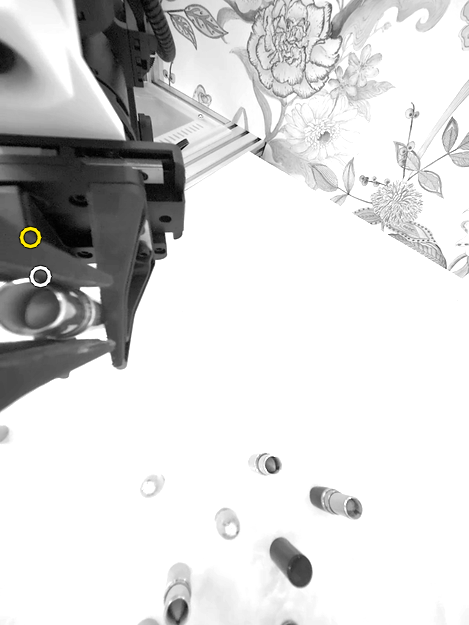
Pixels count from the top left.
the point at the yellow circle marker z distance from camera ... 0.064 meters.
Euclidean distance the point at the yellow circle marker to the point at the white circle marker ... 0.011 meters.
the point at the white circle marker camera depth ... 0.070 meters.
